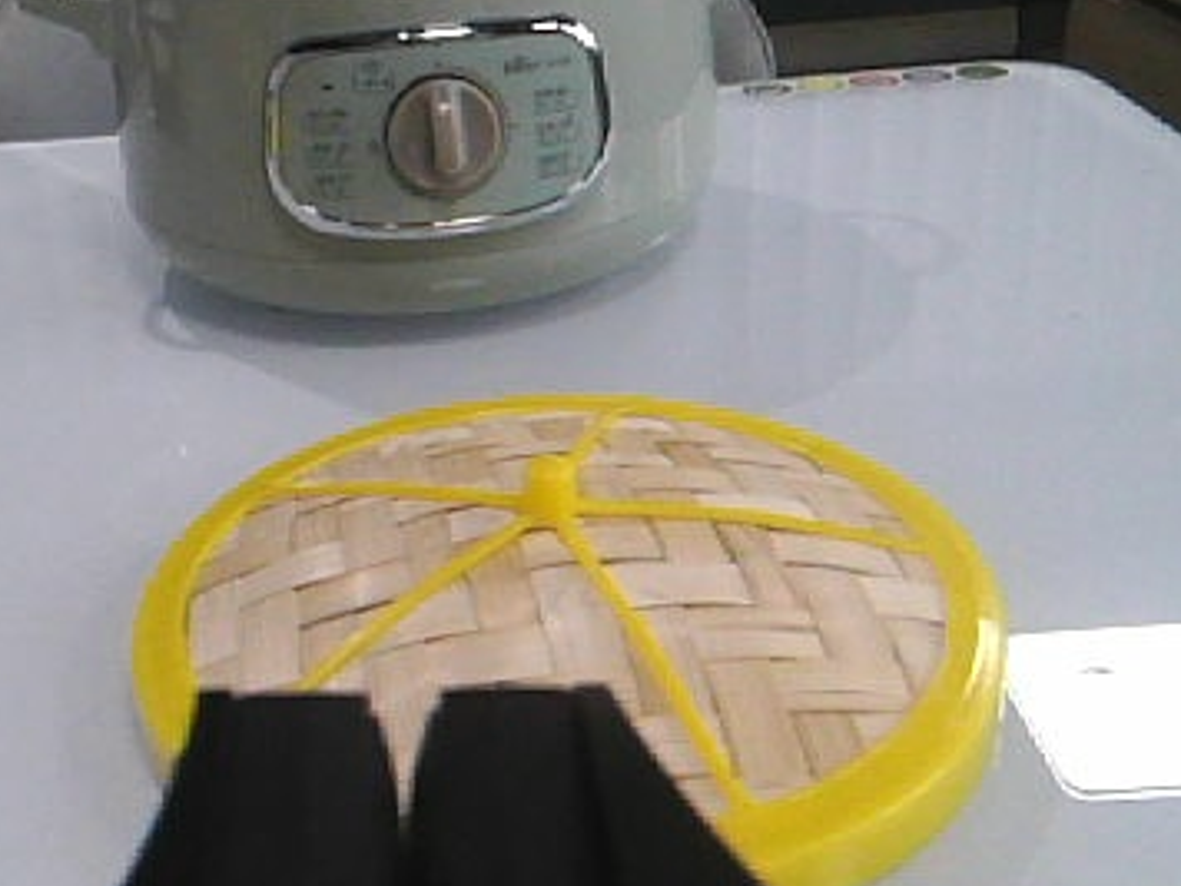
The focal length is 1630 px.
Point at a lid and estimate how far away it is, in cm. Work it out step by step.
Location: (572, 605)
Endpoints: (186, 533), (999, 713)
Size in pixels = √((999 - 186)² + (713 - 533)²) = 833 px
Real size ≈ 21.9 cm
Distance from the camera = focal length · real size / size in pixels = 1630 · 21.9 / 833 = 42.9 cm
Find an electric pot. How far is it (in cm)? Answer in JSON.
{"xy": [409, 74], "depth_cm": 55.8}
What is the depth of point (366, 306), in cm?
60.7
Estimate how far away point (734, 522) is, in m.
0.421
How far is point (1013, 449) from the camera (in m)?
0.519
